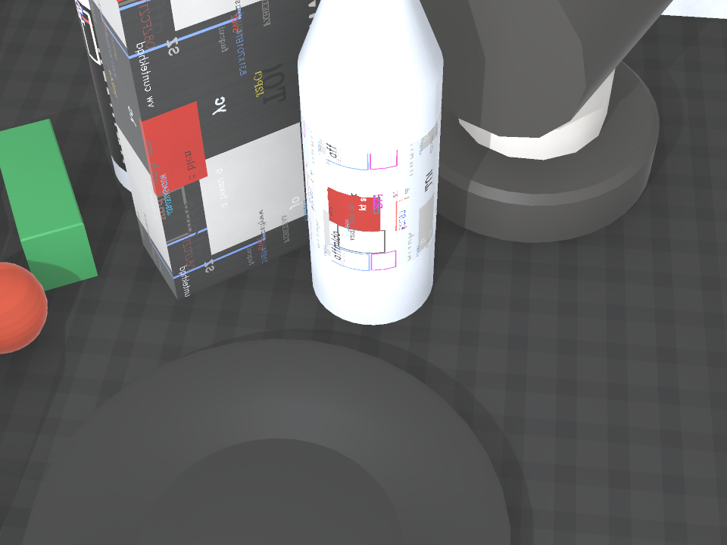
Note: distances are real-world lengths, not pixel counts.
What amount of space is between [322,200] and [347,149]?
4.1cm

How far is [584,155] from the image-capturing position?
0.62m

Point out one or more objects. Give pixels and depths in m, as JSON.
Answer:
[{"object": "block", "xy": [45, 206], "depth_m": 0.596}]

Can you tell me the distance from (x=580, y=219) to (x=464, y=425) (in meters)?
0.14

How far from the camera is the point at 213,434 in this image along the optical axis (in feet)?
1.80

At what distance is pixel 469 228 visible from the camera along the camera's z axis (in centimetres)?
63.0

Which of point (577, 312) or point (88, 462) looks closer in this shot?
point (88, 462)

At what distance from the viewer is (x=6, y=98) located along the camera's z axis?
2.313 ft

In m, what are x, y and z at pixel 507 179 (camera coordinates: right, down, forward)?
(0.071, -0.046, 0.610)

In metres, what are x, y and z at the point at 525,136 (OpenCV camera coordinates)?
(0.075, -0.063, 0.578)

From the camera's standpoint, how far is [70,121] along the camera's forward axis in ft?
2.27

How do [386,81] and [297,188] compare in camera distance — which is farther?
[297,188]

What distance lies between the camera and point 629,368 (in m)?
0.58

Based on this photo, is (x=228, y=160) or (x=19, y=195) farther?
(x=19, y=195)

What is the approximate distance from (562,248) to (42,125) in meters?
0.27

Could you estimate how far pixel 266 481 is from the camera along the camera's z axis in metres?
0.54

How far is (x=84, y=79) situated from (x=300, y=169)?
0.19 m

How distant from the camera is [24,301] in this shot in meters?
0.56
